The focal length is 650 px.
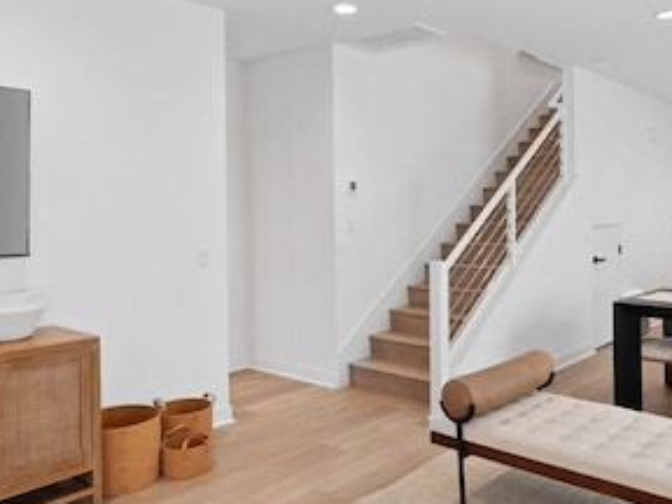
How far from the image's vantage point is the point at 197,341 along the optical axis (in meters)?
4.42

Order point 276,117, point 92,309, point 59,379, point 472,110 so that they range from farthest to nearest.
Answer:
point 472,110, point 276,117, point 92,309, point 59,379

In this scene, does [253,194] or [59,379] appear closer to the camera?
[59,379]

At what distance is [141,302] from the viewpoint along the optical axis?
415 cm

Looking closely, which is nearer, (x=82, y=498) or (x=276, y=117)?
(x=82, y=498)

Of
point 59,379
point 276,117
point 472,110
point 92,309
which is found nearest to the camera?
point 59,379

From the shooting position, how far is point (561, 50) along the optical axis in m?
5.38

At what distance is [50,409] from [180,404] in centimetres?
95

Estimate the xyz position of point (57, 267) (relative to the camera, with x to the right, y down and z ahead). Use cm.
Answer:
(-150, 8, 379)

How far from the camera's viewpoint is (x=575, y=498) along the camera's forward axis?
3.13 metres

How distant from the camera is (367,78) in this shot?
549cm

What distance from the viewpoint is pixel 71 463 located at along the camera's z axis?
3.30 metres

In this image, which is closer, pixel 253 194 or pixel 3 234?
pixel 3 234

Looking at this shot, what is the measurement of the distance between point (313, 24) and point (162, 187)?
1.62m

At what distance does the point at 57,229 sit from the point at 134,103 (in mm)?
875

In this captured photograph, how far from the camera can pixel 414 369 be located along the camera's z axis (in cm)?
510

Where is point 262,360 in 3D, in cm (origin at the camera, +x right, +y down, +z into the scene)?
(-61, 96, 593)

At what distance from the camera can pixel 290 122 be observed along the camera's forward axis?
5.55 meters

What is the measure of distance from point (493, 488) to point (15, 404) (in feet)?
7.54

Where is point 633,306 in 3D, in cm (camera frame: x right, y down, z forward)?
(203, 37, 421)

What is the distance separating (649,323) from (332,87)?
3781 mm

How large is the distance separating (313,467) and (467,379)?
1.14 meters

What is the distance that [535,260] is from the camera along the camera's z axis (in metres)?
5.34
